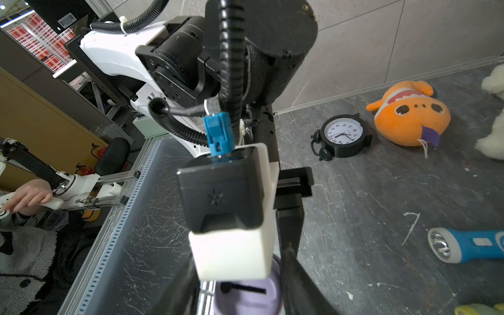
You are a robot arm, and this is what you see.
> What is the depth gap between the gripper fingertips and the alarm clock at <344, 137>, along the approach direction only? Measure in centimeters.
35.8
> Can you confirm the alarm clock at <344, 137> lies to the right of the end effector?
yes
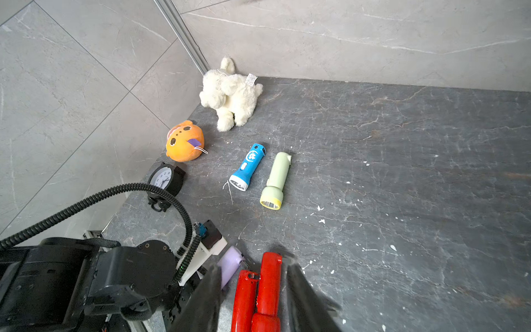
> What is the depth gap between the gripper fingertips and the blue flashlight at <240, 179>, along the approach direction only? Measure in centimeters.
30.8
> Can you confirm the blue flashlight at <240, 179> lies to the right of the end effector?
no
